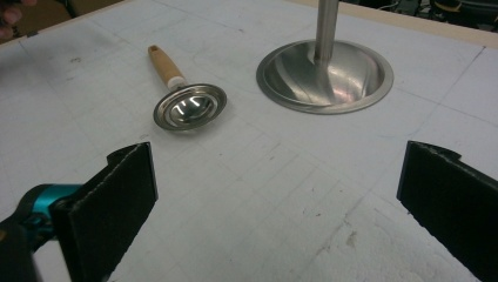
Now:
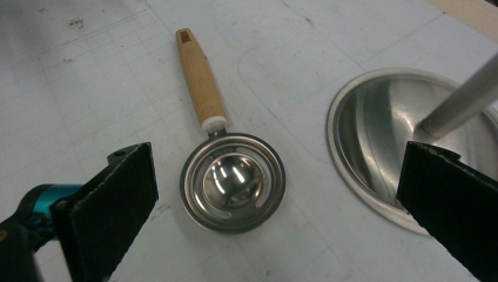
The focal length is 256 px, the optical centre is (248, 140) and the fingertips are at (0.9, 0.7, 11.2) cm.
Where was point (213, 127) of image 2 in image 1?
[175, 84]
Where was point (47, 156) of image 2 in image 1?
[55, 128]
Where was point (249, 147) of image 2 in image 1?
[201, 91]
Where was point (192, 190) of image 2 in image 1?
[162, 119]
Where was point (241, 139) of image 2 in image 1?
[195, 87]
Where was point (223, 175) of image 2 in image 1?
[183, 105]
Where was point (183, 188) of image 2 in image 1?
[156, 119]
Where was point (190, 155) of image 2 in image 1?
[159, 102]
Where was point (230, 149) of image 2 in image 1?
[188, 95]
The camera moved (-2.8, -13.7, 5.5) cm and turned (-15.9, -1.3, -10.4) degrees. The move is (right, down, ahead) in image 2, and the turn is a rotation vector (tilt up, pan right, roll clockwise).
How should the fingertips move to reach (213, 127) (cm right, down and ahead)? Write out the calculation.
Same point in image 1: (175, 84)
Lens distortion: small
With the camera's turn undone = (175, 84) rotated by (15.9, 1.3, 10.4) degrees = (193, -10)
Disparity in y = -10 - 127 = -137 px
Pixels from centre = -10 - 140 = -150 px
Depth = (focal length * move down - pixels from centre * move ahead) / disparity = (256 * (-13.7) - (-150) * 5.5) / (-137) = (-3507.2 - (-825)) / (-137) = -2682.2 / (-137) = 19.6 cm
Right of the camera = (x - centre x) * depth / focal length = (213 - 248) * 19.6 / 256 = -2.7 cm
Down from the camera = (y - centre y) * depth / focal length = (127 - 140) * 19.6 / 256 = -1.0 cm
Offset = (right, down, depth) - fingertips = (-2.7, -1.0, 19.6) - (0.9, 0.7, 11.2) = (-3.6, -1.7, 8.4) cm
Would closing now pinch that exact spot? no
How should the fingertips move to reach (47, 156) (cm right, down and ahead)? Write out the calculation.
Same point in image 1: (55, 128)
Lens distortion: small
With the camera's turn undone = (55, 128) rotated by (15.9, 1.3, 10.4) degrees = (63, 18)
Disparity in y = 18 - 156 = -138 px
Pixels from centre = 18 - 140 = -122 px
Depth = (focal length * move down - pixels from centre * move ahead) / disparity = (256 * (-13.7) - (-122) * 5.5) / (-138) = (-3507.2 - (-671)) / (-138) = -2836.2 / (-138) = 20.6 cm
Right of the camera ~ -16.4 cm
Down from the camera ~ 1.3 cm
Offset = (right, down, depth) - fingertips = (-16.4, 1.3, 20.6) - (0.9, 0.7, 11.2) = (-17.3, 0.6, 9.4) cm
Would closing now pinch that exact spot? no
